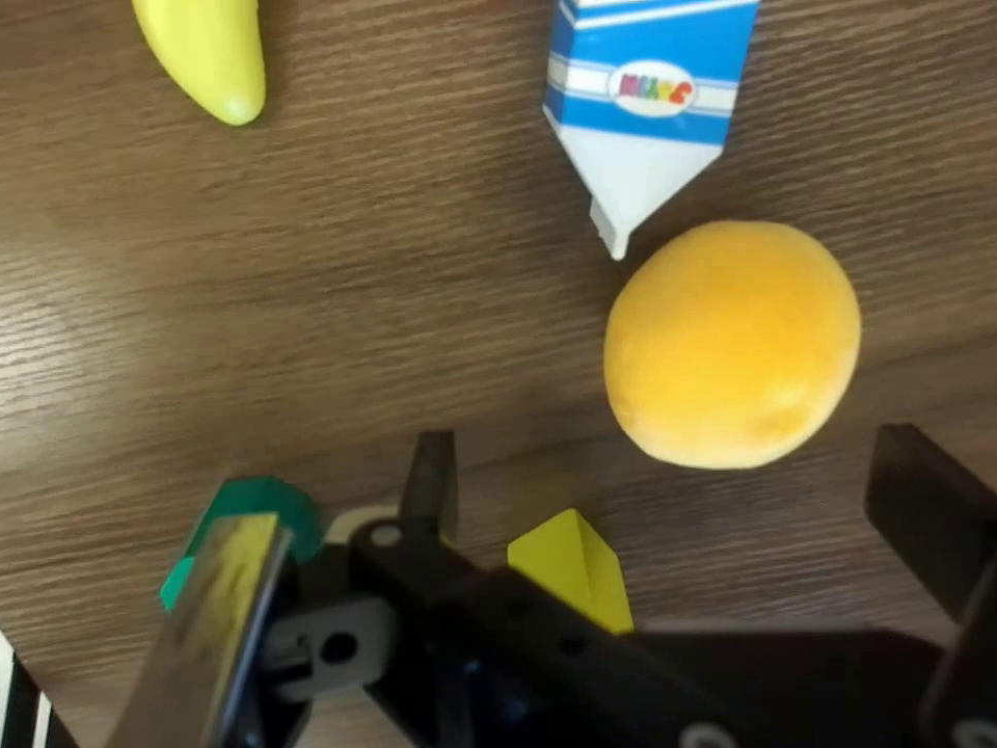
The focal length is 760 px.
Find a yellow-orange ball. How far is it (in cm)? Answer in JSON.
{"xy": [734, 320], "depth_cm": 18.3}
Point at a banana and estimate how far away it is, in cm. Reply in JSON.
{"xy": [199, 32], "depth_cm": 17.8}
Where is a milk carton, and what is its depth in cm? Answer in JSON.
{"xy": [647, 55], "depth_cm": 16.4}
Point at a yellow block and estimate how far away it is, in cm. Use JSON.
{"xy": [559, 554], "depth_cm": 25.8}
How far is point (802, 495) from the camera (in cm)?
26.8
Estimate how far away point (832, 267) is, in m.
0.189
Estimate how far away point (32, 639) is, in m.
0.287
